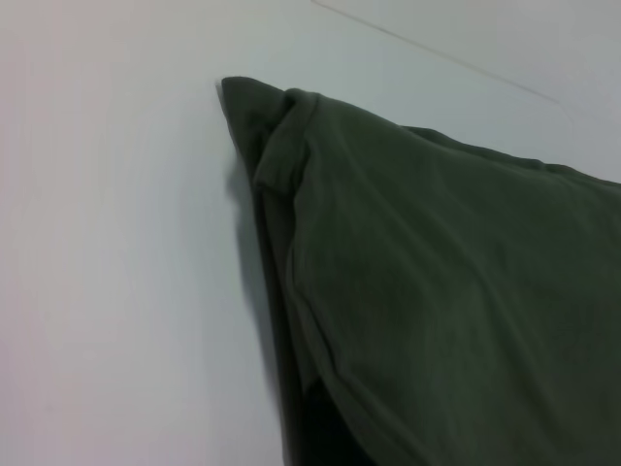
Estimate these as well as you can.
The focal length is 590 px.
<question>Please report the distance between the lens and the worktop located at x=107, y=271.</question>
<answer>Close to 20.9 cm.</answer>
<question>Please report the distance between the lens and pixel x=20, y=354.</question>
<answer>Close to 18.0 cm.</answer>
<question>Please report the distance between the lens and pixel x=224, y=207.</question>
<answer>Close to 25.1 cm.</answer>
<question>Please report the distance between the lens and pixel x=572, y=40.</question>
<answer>Close to 60.1 cm.</answer>
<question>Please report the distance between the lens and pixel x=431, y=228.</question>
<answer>Close to 29.7 cm.</answer>
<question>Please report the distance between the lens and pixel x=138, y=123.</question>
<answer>Close to 25.1 cm.</answer>
